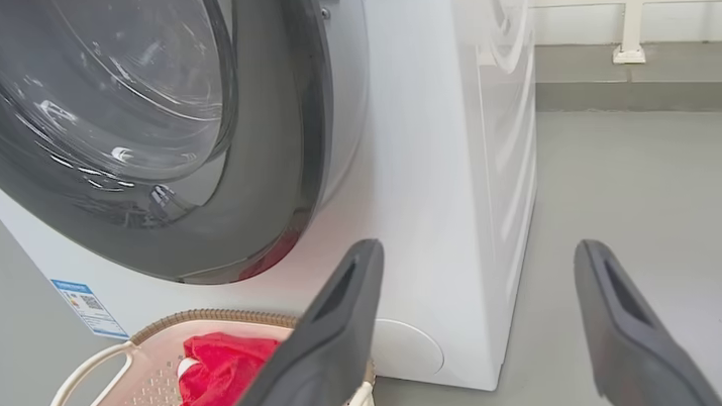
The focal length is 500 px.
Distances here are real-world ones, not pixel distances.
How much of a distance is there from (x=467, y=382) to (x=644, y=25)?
3.895ft

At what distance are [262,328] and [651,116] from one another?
1.013m

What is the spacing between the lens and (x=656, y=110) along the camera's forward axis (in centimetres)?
108.8

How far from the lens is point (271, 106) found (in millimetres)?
391

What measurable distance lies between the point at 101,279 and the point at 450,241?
498mm

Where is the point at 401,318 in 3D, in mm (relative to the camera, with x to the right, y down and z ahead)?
(44, 127, 543)

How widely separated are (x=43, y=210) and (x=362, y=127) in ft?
1.283

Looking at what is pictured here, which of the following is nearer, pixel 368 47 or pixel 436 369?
pixel 368 47

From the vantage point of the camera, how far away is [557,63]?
4.127 feet

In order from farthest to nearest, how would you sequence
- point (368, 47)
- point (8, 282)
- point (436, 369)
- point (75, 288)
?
point (8, 282), point (75, 288), point (436, 369), point (368, 47)

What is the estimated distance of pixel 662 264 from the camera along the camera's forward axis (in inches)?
27.54

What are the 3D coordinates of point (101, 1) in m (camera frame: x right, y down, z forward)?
(-0.235, -0.186, 0.511)

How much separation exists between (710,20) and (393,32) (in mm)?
1280

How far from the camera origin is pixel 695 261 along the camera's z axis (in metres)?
0.689

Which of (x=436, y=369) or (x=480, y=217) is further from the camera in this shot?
(x=436, y=369)

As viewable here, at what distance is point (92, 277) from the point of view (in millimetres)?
725

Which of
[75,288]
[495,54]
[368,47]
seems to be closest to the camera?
[368,47]

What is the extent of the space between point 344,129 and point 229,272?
0.674ft

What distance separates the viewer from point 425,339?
0.550 m

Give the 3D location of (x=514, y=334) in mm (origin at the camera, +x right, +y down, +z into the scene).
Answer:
(212, 186, 663)

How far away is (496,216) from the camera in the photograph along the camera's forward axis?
51.2 centimetres

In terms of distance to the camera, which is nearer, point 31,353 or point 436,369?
point 436,369

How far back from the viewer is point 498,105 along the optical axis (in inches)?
19.40
